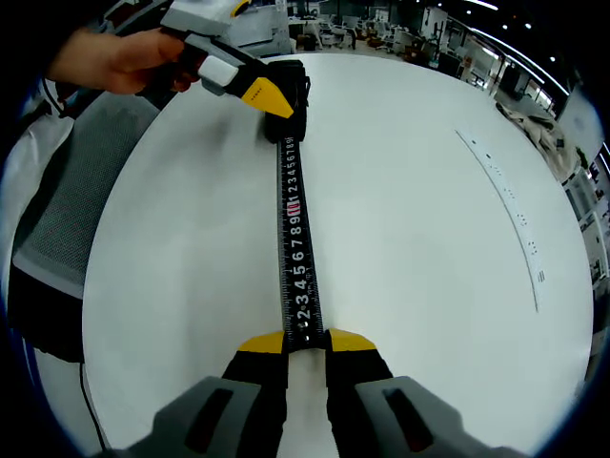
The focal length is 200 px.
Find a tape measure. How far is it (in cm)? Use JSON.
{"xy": [301, 310], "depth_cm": 11.6}
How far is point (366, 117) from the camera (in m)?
0.233
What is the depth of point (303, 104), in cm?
17.0
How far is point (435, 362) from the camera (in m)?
0.110
